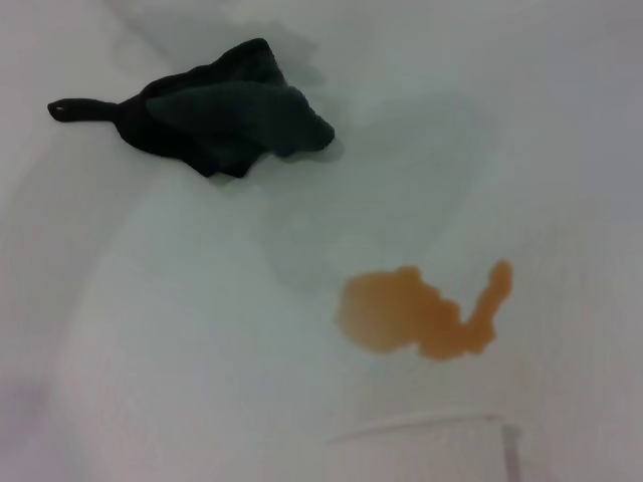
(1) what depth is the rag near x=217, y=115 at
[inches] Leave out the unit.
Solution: 13.0
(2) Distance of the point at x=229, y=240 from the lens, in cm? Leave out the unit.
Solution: 32.4
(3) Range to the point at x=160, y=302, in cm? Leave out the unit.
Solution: 31.1
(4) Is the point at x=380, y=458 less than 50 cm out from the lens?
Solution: yes
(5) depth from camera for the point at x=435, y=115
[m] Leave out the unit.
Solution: 0.352
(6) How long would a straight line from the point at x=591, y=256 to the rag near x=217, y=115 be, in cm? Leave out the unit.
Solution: 20.5
